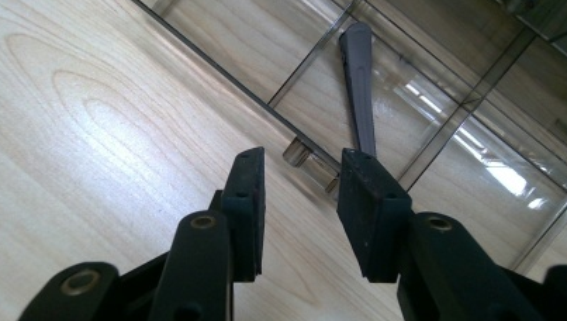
Q1. How far from the camera would you say the point at (203, 155) is? Roughly is fine. Tell me briefly.
A1. It's about 15 centimetres away.

Q2. Measure how far the point at (486, 166) and the point at (467, 110) are from each other. Roughly is fine. Tell me briefly.
A2. My estimate is 3 centimetres.

Q3. In this picture, how far from the camera is the point at (521, 183)? Roughly is fine. Tell me briefly.
A3. It's roughly 15 centimetres from the lens.

Q4. Tell me the distance between the camera and the point at (467, 110). Roughly is fine. Tell me briefly.
A4. 15 centimetres.

Q5. I want to know how far the point at (335, 154) is from the camera. Roughly is fine. Tell me briefly.
A5. It's roughly 15 centimetres from the lens.

Q6. Not the pixel distance, the real one: how far is the point at (7, 52) from the point at (203, 155)? Roughly is fine. Tell me briefly.
A6. It comes to 11 centimetres.

Q7. Can you tell how far the point at (486, 166) is from the camera? Roughly is fine. Tell me briefly.
A7. I'd say 15 centimetres.

Q8. Where along the depth axis is the point at (7, 52), counting from the camera? Roughly is fine. Tell me briefly.
A8. Its depth is about 15 centimetres.

